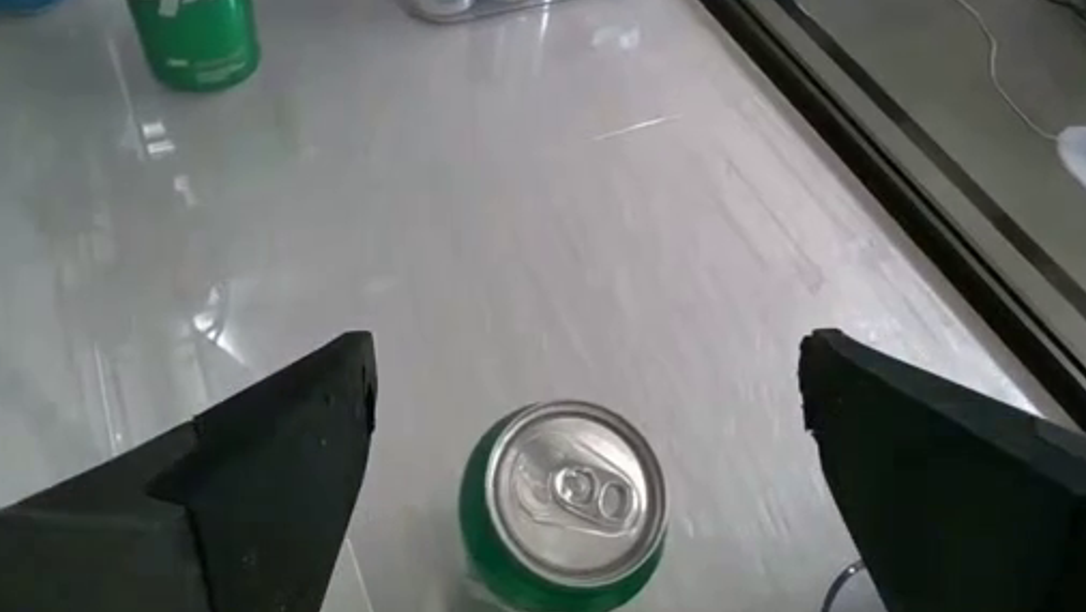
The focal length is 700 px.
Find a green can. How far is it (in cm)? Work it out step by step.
Position in the image: (563, 510)
Edge pixels: (460, 510), (664, 510)
Apparent span = 664 − 460 = 204 px
Real span ≈ 6.0 cm
Depth = focal length × real span / apparent span = 700 × 6.0 / 204 = 20.6 cm
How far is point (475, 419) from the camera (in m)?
0.339
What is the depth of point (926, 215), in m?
0.461
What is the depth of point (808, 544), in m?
0.331
